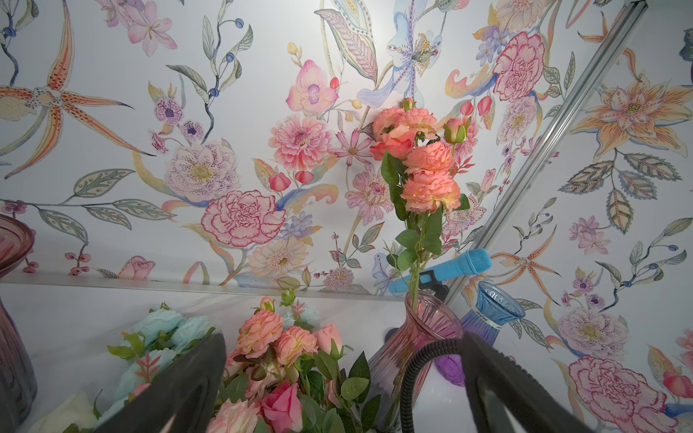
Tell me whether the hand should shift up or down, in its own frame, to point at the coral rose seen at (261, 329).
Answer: Down.
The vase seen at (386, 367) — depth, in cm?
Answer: 39.7 centimeters.
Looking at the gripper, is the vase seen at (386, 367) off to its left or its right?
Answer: Right.
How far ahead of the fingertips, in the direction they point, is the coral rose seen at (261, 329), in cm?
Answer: 17.1 centimeters.
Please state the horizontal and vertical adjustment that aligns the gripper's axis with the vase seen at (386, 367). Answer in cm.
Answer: Right by 7.0 centimeters and down by 30.5 centimeters.
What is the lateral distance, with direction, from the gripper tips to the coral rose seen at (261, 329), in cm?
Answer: Left by 11.5 centimeters.
